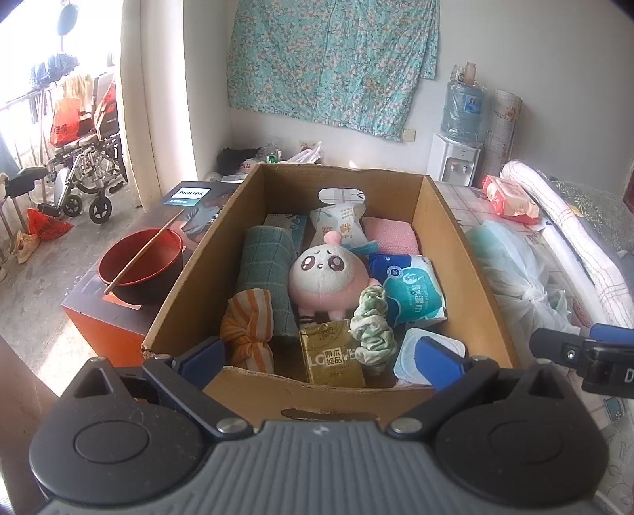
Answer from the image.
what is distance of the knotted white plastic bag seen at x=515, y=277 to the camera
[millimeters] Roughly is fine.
300
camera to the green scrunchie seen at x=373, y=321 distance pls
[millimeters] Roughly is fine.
268
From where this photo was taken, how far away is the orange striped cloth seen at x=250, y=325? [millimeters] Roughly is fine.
282
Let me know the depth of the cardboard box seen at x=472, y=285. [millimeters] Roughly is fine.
271
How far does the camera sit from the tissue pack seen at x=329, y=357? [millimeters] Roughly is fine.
279
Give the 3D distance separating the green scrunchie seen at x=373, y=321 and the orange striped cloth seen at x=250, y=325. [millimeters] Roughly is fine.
118
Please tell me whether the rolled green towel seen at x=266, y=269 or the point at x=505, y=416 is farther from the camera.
rolled green towel seen at x=266, y=269
